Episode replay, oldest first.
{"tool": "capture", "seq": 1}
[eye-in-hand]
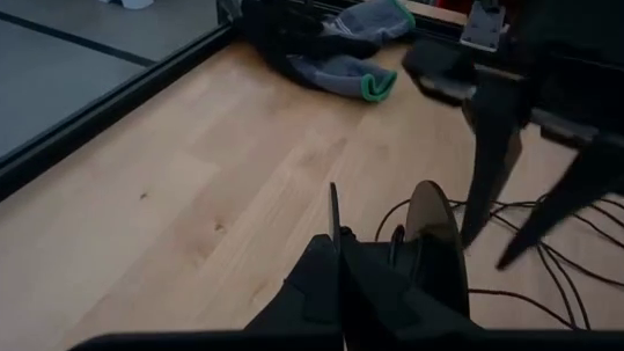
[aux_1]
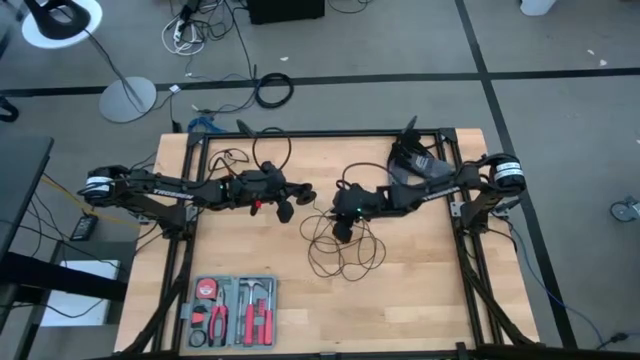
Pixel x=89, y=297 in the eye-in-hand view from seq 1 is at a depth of 238 mm.
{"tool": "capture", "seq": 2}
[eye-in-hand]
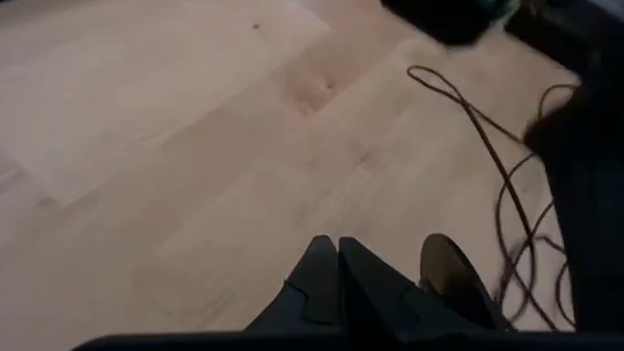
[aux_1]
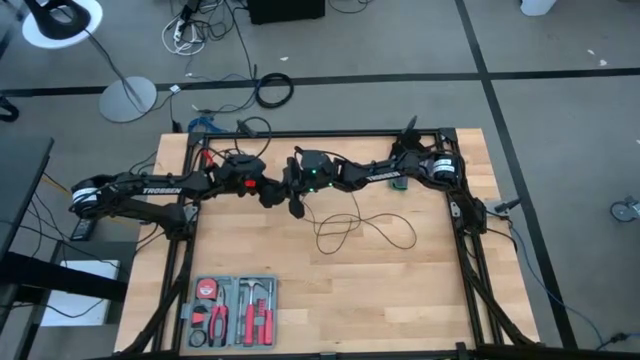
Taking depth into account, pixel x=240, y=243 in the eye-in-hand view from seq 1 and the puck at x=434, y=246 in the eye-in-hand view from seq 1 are 177 mm apart.
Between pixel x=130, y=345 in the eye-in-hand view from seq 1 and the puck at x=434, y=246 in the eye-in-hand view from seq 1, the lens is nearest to pixel x=130, y=345 in the eye-in-hand view from seq 1.
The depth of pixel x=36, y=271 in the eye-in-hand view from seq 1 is 247 mm.
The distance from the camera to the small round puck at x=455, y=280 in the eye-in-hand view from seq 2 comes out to 120 mm.
